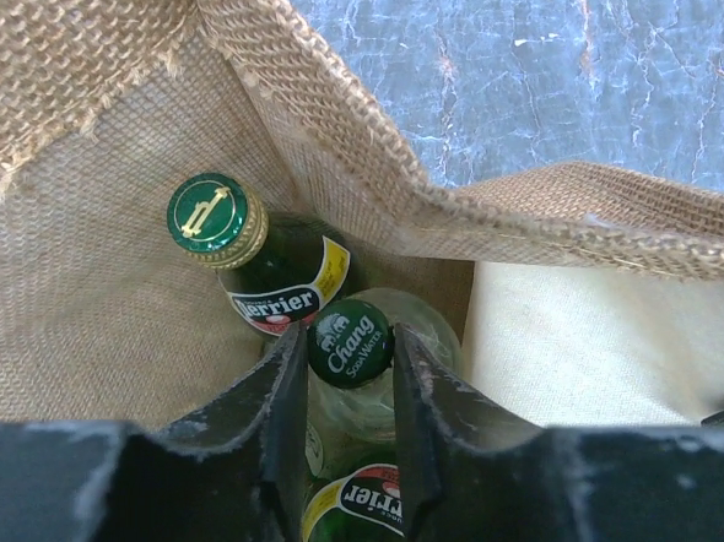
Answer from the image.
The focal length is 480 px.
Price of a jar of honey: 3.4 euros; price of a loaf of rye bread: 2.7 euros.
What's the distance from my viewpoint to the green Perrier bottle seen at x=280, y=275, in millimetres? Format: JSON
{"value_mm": 180}
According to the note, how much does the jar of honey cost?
The jar of honey costs 3.4 euros.
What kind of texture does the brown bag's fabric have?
A coarse, burlap-like weave
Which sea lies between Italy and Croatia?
The Adriatic Sea
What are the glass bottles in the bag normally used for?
Holding drinks
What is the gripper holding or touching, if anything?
The gripper's two fingers are on either side of the green cap of a clear bottle.
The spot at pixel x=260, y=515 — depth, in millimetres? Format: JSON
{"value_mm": 63}
